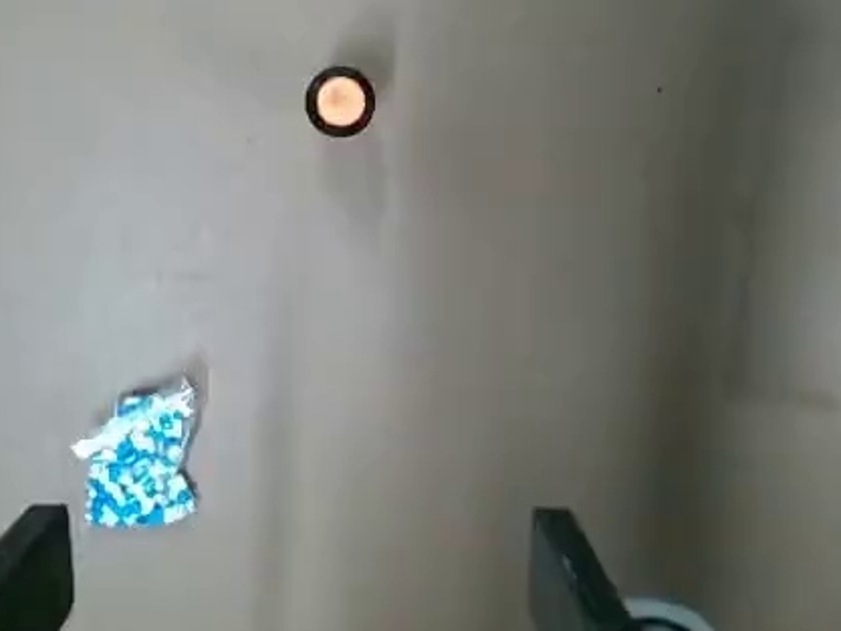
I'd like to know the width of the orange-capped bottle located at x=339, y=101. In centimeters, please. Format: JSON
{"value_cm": 4.4}
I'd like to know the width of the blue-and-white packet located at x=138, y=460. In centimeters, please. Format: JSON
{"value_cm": 8.9}
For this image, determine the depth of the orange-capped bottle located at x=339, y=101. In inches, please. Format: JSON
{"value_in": 18.8}
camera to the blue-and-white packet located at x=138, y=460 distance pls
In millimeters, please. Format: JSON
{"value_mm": 597}
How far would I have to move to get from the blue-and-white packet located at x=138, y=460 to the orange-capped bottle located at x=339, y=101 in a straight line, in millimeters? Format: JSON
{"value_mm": 316}
